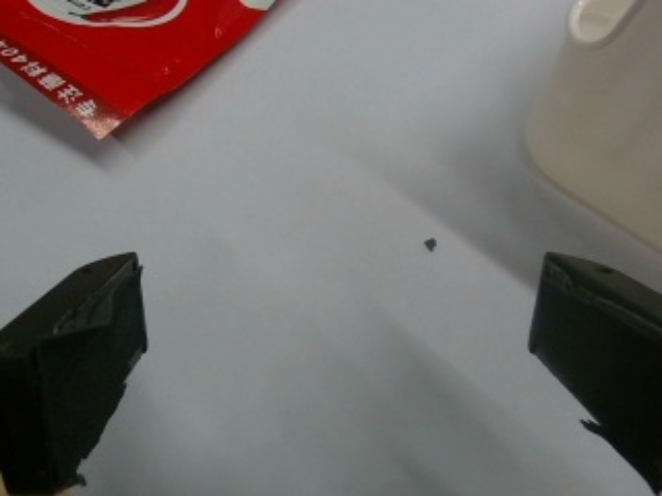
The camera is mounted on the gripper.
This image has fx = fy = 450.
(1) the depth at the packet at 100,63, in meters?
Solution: about 0.177 meters
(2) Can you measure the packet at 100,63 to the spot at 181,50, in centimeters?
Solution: about 3.3 centimeters
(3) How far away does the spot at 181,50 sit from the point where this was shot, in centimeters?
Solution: about 18.9 centimeters
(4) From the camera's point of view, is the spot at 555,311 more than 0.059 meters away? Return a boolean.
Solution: true
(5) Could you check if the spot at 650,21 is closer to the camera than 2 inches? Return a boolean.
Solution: false
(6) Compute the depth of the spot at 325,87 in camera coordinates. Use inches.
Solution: about 7.4 inches
